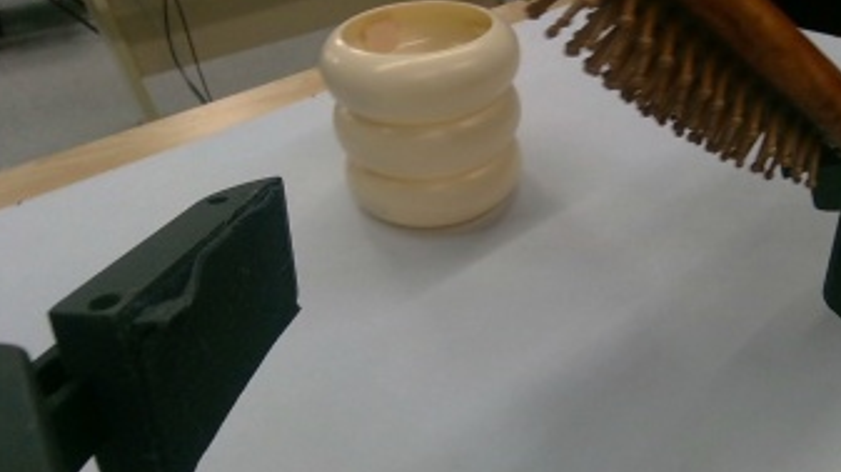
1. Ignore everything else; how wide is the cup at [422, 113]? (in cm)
10 cm
